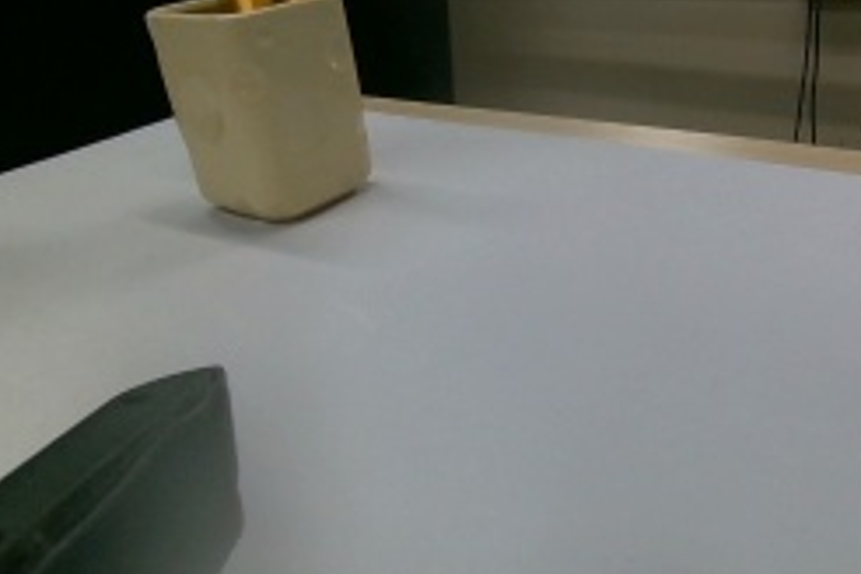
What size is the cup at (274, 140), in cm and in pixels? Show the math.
True span ≈ 10.1 cm
Edge pixels: (245, 16), (292, 217)
Span in the image = √((292 - 245)² + (217 - 16)²) = 206 px
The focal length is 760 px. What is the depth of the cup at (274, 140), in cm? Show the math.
Depth = focal length · true span / span in the image = 760 · 10.1 / 206 = 37.3 cm
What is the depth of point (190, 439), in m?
0.077
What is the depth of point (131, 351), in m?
0.313
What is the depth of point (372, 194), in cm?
44.4
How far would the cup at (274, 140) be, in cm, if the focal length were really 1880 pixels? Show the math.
Depth = focal length · true span / span in the image = 1880 · 10.1 / 206 = 92.2 cm
